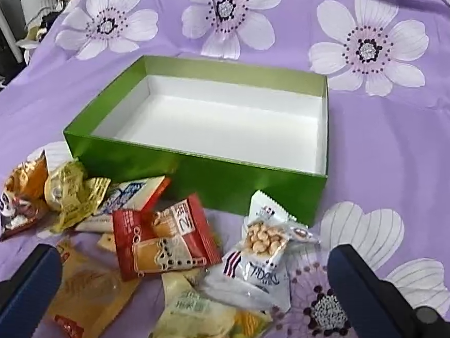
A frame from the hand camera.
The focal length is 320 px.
Shove the yellow snack packet near (74, 197) away from the orange-red packet near (172, 239): does it go right or left in this picture? Format: JSON
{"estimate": "left"}

Sweeping your gaze from the left side of the picture, which of the orange-red packet near (172, 239) or the yellow snack packet near (74, 197) would you notice earlier? Format: JSON
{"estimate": "the yellow snack packet"}

